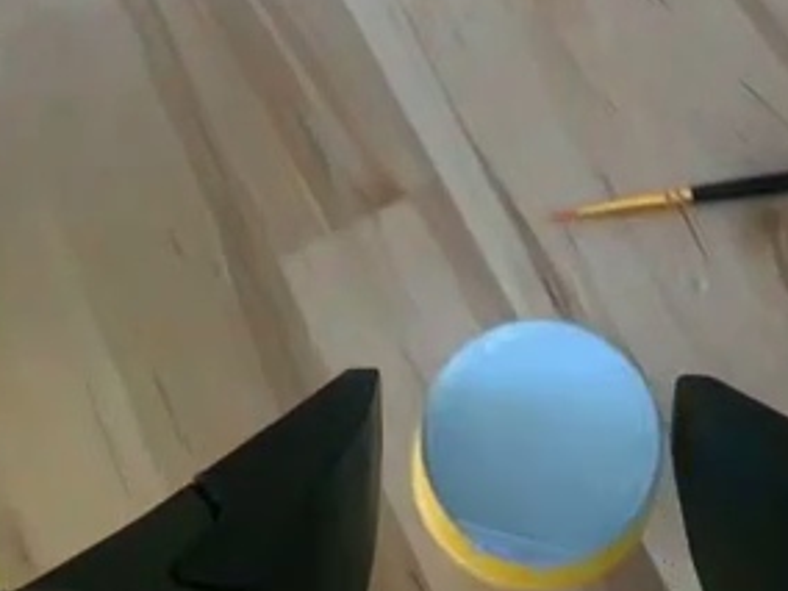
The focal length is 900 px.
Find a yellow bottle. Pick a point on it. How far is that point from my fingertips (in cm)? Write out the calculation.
Where the fingertips would meet: at (539, 432), depth ≈ 11.0 cm
Yellow bottle: at (536, 453), depth ≈ 9.9 cm
Ahead = object depth - fingertip depth = 9.9 - 11.0 = -1.1 cm
Right of the fingertips ≈ -0.1 cm
Down from the fingertips ≈ 0.1 cm
Straight-line distance = √(ahead² + right² + down²) = √((-1.1)² + (-0.1)² + 0.1²) = 1.1 cm
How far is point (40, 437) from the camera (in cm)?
20.4
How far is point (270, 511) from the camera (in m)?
0.070
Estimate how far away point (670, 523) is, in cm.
19.0
